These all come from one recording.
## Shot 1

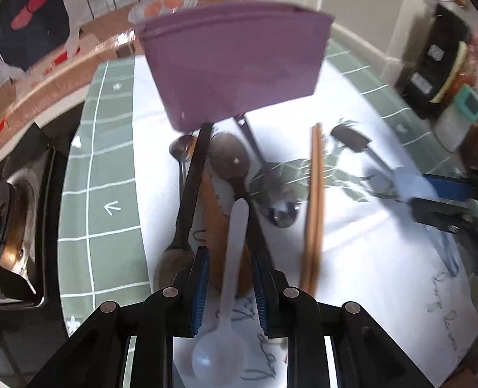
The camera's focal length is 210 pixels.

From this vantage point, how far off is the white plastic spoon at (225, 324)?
Depth: 115 mm.
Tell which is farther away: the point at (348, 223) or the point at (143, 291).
The point at (348, 223) is deeper.
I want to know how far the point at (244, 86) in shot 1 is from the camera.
Roughly 175 mm.
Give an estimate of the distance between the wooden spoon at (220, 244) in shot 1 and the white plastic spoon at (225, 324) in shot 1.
57 mm or so.
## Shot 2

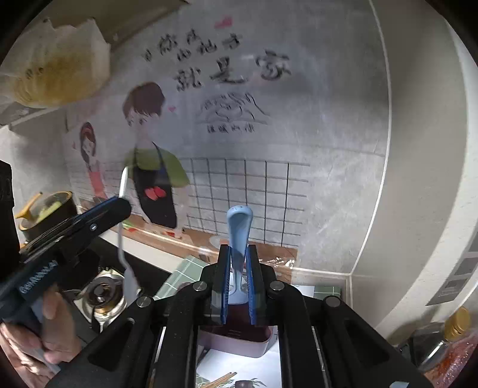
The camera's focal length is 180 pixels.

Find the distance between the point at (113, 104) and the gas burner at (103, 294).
That's roughly 545 mm.
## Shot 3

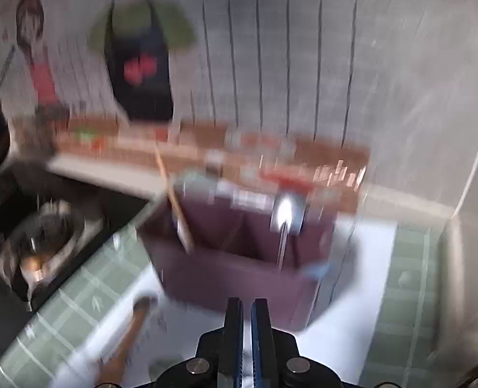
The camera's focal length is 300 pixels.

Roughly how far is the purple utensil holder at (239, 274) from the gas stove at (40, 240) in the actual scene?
~357 mm
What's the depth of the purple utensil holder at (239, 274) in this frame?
About 256 mm from the camera.
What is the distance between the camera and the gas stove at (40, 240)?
Estimated at 402 mm.
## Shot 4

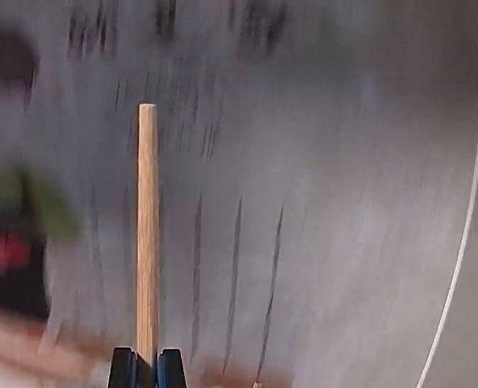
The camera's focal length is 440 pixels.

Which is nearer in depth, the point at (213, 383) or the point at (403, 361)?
the point at (403, 361)
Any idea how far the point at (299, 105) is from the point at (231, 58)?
About 73 mm, straight-line.
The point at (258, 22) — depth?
372 mm or so.
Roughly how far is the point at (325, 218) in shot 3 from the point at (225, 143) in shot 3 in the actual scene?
Around 248 mm.
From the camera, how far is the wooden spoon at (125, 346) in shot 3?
288 mm from the camera.
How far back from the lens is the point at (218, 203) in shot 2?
412 mm from the camera.
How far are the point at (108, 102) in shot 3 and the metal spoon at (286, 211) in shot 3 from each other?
About 464 mm.
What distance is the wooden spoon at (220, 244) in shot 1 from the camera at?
I'd estimate 141 mm.
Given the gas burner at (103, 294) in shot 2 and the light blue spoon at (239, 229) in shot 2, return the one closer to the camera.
The light blue spoon is in front.
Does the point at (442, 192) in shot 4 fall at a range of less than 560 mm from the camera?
yes
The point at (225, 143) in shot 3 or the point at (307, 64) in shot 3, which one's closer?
The point at (307, 64) in shot 3, I think.
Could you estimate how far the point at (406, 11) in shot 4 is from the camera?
About 340 mm from the camera.
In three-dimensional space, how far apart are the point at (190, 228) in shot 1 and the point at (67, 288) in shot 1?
Looks like 115 mm.
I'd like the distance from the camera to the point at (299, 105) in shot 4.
I'd say 384 mm.
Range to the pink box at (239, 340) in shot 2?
Roughly 225 mm from the viewpoint.
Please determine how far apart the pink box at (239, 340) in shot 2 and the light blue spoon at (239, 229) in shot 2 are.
Approximately 222 mm.
